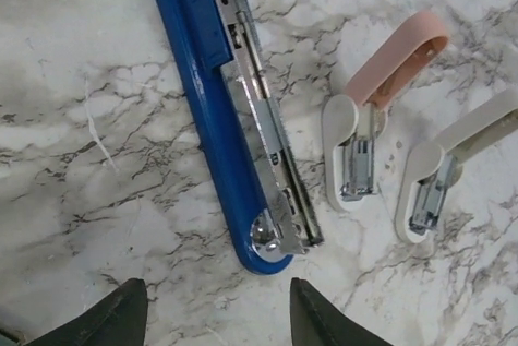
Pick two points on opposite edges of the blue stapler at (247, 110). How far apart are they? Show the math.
Real span ≈ 3.9 cm
Opposite edges: (196, 127), (276, 101)
Apparent span = √((276 - 196)² + (127 - 101)²) = 84 px
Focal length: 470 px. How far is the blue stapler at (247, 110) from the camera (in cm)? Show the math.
Distance = focal length · real span / apparent span = 470 · 3.9 / 84 = 21.8 cm
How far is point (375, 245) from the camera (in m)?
0.303
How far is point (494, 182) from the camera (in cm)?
38.0
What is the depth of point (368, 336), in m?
0.096
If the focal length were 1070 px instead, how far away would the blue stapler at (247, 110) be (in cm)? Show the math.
Distance = focal length · real span / apparent span = 1070 · 3.9 / 84 = 49.7 cm
